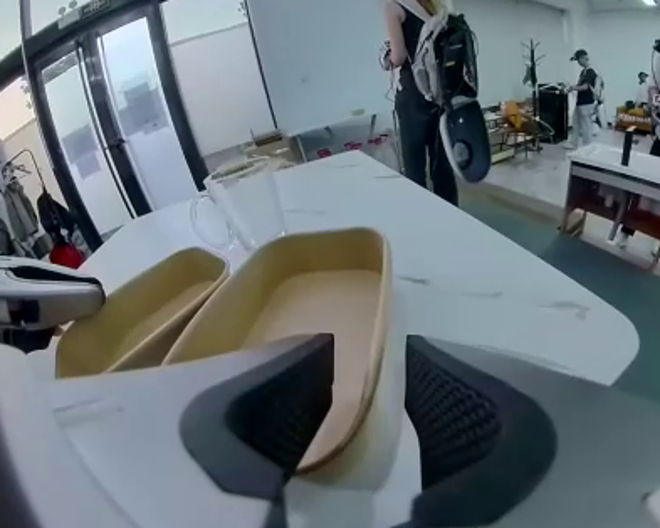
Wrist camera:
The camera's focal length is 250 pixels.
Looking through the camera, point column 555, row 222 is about 4.0 ft away.
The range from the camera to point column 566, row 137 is 9.1 ft.
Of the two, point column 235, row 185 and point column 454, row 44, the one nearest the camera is point column 235, row 185.
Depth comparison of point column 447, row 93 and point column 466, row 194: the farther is point column 466, row 194.
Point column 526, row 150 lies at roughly 8.9 ft from the camera.
